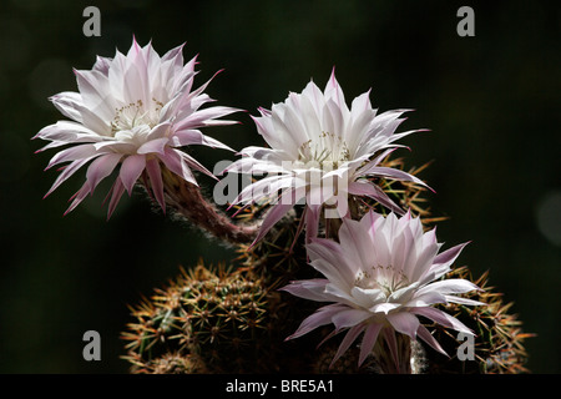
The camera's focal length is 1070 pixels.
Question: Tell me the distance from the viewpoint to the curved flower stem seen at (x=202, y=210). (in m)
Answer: 0.52 metres

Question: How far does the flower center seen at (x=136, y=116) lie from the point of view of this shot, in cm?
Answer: 51 centimetres

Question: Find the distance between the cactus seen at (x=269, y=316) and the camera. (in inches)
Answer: 21 inches

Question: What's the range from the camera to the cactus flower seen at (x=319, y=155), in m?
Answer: 0.49 metres

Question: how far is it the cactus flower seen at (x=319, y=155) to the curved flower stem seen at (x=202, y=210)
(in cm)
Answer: 7 centimetres

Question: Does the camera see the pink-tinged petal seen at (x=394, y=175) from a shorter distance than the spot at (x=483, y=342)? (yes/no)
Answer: yes

